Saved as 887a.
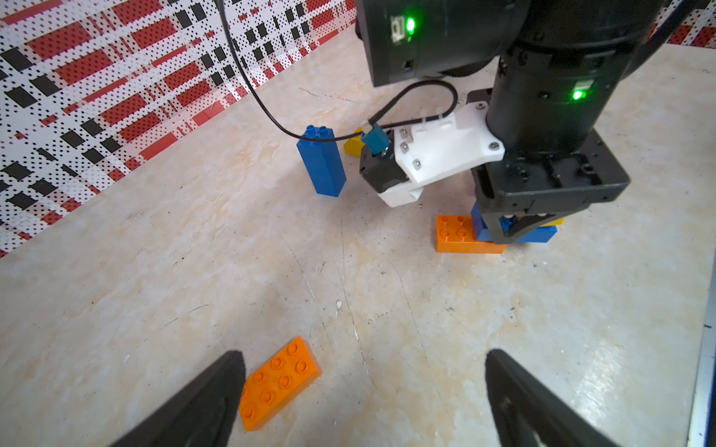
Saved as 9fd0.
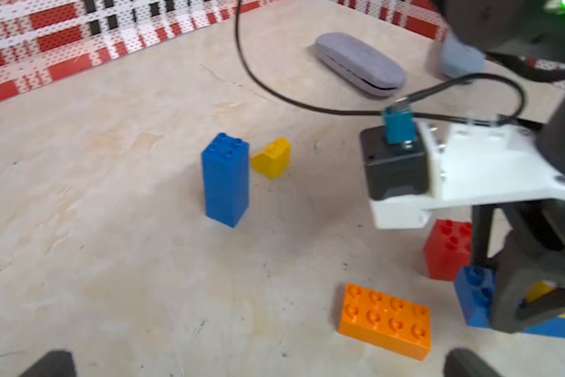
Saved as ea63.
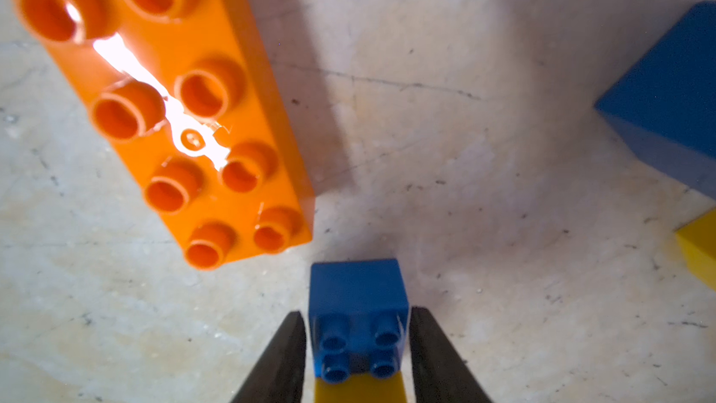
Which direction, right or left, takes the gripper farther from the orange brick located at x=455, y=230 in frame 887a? left
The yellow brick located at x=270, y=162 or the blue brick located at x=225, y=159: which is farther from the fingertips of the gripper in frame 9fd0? yellow brick
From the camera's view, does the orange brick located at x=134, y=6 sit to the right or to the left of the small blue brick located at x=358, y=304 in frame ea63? left
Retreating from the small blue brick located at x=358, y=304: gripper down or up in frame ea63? down
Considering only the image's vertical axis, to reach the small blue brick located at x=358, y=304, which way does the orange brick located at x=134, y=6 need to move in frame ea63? down
